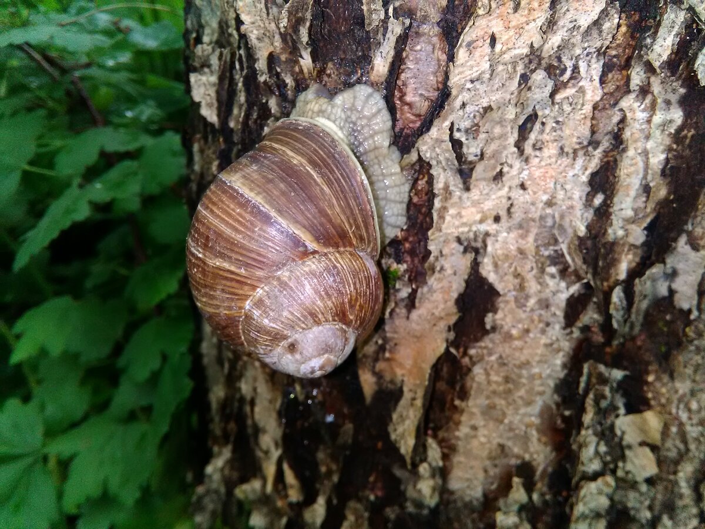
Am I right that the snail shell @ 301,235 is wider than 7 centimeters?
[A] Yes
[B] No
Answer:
B
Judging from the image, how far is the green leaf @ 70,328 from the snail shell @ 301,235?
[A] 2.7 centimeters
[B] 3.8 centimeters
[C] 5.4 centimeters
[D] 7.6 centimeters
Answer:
D
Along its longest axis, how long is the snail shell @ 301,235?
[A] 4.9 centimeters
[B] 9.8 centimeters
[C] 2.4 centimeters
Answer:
A
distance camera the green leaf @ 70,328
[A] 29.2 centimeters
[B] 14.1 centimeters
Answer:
B
